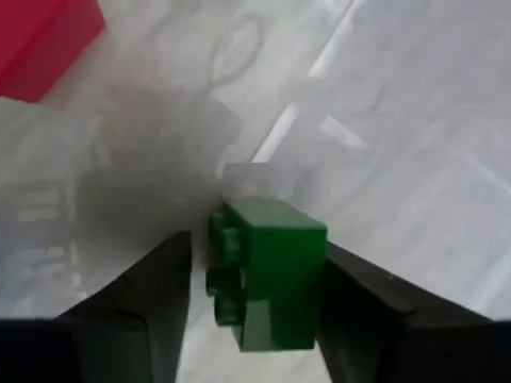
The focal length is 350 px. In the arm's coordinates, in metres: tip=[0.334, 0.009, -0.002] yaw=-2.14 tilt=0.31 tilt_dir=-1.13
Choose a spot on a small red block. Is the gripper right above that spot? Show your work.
Small red block: at (12, 42)
Where the gripper would land: (238, 249)
Error right in the picture ≈ -0.053 m
Error up in the picture ≈ 0.051 m
Picture right, in the arm's axes = (cos(yaw), sin(yaw)) = (cos(-2.14), sin(-2.14)) = (-0.539, -0.842)
Picture up, in the arm's axes = (-sin(yaw), cos(yaw)) = (0.842, -0.539)
Move = error right · picture right + error up · picture up = -0.053 · (-0.539, -0.842) + 0.051 · (0.842, -0.539) = (0.072, 0.017) m
Target = tip + move = (0.334, 0.009) + (0.072, 0.017) = (0.406, 0.026) m
Distance to move = √(0.072² + 0.017²) = 0.074 m
Lined up (within 0.02 m)? 0.074 ≥ 0.02, so no
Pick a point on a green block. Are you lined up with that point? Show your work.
Green block: at (267, 239)
Where the gripper would land: (238, 249)
Error right in the picture ≈ -0.002 m
Error up in the picture ≈ 0.011 m
Picture right, in the arm's axes = (cos(yaw), sin(yaw)) = (cos(-2.14), sin(-2.14)) = (-0.539, -0.842)
Picture up, in the arm's axes = (-sin(yaw), cos(yaw)) = (0.842, -0.539)
Move = error right · picture right + error up · picture up = -0.002 · (-0.539, -0.842) + 0.011 · (0.842, -0.539) = (0.010, -0.004) m
Target = tip + move = (0.334, 0.009) + (0.010, -0.004) = (0.344, 0.005) m
Distance to move = √(0.010² + (-0.004)²) = 0.011 m
Lined up (within 0.02 m)? 0.011 < 0.02, so yes
